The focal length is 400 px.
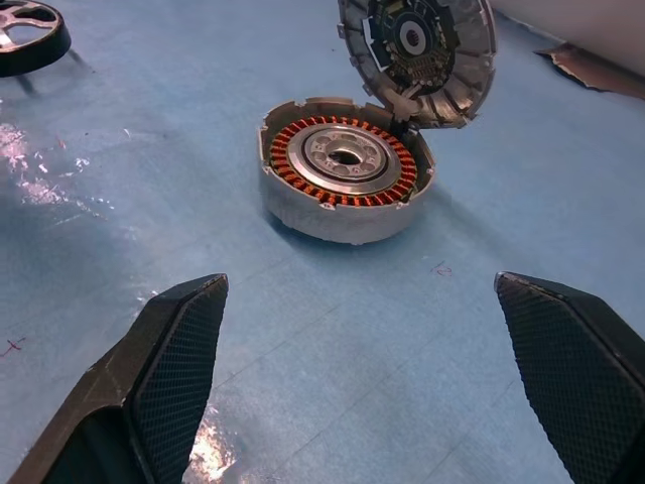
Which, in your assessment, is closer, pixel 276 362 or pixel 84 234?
pixel 276 362

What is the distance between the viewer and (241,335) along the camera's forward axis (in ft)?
0.577

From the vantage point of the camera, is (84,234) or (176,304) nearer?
(176,304)

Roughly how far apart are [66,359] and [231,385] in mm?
71

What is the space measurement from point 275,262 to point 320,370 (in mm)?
60

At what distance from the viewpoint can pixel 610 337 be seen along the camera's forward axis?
66mm

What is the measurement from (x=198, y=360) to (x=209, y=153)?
191mm

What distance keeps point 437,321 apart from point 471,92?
108mm

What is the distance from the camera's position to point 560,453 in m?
0.075

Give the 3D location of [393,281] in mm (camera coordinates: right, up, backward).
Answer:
(39, -20, -202)

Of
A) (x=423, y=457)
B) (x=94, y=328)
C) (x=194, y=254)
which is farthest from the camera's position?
(x=194, y=254)

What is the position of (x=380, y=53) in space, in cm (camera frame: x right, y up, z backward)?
(3.3, 9.9, -20.8)

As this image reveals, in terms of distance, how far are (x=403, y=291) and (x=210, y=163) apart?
13.8cm

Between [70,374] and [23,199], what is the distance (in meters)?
0.109

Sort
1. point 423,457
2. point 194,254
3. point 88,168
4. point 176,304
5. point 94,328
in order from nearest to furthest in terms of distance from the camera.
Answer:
point 176,304 < point 423,457 < point 94,328 < point 194,254 < point 88,168

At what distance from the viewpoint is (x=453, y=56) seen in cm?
17.9

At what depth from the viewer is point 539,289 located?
8.4cm

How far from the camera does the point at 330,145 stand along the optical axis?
0.216 metres

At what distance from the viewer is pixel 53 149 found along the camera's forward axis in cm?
23.9

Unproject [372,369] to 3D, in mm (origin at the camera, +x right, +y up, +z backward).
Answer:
(23, -55, -169)

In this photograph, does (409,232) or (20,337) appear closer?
(20,337)

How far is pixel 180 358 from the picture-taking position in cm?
7.2

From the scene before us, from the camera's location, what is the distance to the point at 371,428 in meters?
0.154
